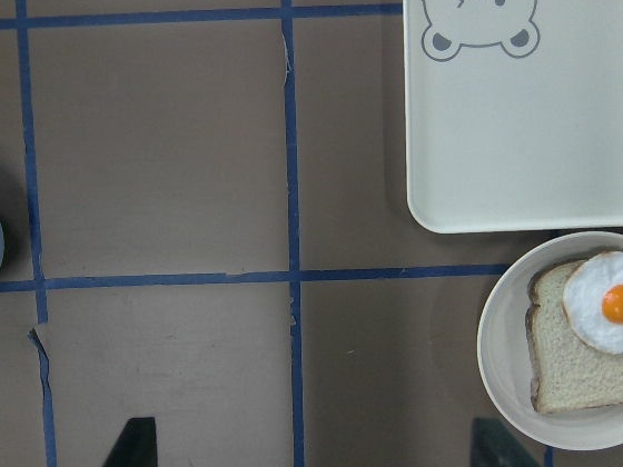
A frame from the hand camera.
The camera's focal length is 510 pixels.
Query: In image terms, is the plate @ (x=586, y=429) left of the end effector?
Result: No.
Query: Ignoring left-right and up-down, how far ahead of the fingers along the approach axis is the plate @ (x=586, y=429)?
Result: Approximately 302 mm.
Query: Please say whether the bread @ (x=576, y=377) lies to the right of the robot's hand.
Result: Yes.
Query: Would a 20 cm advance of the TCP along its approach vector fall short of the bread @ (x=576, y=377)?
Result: Yes.
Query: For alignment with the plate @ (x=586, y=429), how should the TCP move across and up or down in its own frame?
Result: Right 282 mm, then down 147 mm.
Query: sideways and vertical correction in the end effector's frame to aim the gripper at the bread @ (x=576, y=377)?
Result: Right 266 mm, then down 95 mm.
